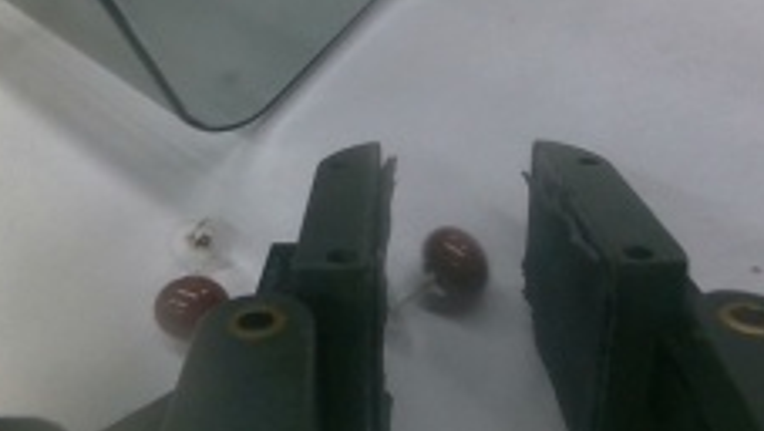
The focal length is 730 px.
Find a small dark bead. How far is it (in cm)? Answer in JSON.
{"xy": [456, 260], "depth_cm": 11.2}
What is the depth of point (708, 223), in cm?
11.3
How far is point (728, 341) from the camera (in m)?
0.062
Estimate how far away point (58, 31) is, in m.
0.143
